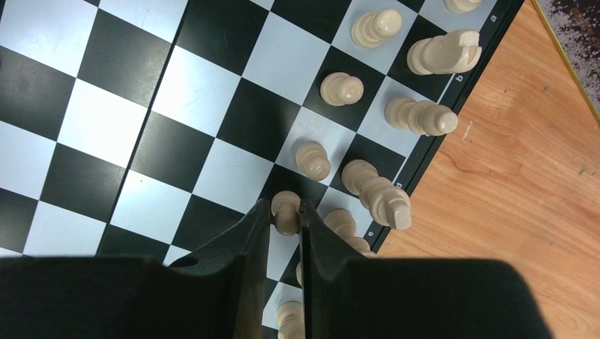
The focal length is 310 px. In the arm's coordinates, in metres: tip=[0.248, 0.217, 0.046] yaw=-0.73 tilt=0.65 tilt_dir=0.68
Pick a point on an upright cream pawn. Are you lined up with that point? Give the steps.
Upright cream pawn: pixel (286, 219)
Where the gripper would land if lowered straight down: (285, 207)
Error right in the image ≈ 0.000 m
Error up in the image ≈ -0.003 m
Image right, in the arm's axes = (cos(yaw), sin(yaw)) = (cos(-0.73), sin(-0.73)) = (0.745, -0.667)
Image up, in the arm's axes = (-sin(yaw), cos(yaw)) = (0.667, 0.745)
Move = error right × image right + error up × image up = 0.000 × (0.745, -0.667) + (-0.003) × (0.667, 0.745) = (-0.002, -0.002) m
Goal = tip + move = (0.248, 0.217) + (-0.002, -0.002) = (0.246, 0.215) m
Length of the move = √((-0.002)² + (-0.002)²) = 0.003 m
Lined up (within 0.02 m)? 0.003 < 0.02, so yes
